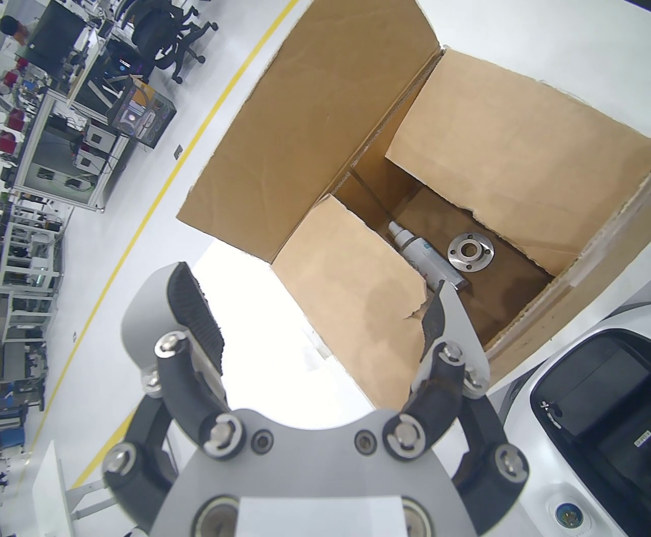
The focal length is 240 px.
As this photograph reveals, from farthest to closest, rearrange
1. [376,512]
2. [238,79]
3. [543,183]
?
[238,79]
[543,183]
[376,512]

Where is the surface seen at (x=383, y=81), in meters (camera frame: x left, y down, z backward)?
(-0.067, -0.193, -0.239)

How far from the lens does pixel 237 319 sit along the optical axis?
0.56 m

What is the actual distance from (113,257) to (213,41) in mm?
2352

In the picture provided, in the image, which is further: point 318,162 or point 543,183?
point 318,162

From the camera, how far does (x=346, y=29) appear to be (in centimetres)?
20.4

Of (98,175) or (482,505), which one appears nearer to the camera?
(482,505)

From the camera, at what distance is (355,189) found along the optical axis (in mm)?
307

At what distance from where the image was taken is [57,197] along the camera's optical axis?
2.53 m

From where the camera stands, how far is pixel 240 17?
1.91m

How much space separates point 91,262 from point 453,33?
393.1 cm

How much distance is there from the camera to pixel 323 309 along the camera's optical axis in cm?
26.6

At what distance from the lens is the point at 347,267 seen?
0.26 metres

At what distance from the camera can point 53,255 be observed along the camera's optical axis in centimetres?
360.1

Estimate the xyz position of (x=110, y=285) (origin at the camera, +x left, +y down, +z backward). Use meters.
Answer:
(2.176, 0.148, -2.449)

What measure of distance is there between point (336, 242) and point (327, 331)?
3.81 inches

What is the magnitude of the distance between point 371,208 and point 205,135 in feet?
6.78

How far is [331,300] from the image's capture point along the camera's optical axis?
0.858 ft

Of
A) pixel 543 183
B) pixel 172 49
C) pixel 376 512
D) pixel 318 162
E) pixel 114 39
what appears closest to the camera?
pixel 376 512

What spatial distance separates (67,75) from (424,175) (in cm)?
359.6

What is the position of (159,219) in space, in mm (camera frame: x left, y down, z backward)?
(1381, -450, -2076)

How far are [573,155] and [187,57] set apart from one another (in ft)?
10.90

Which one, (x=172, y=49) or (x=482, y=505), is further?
(x=172, y=49)
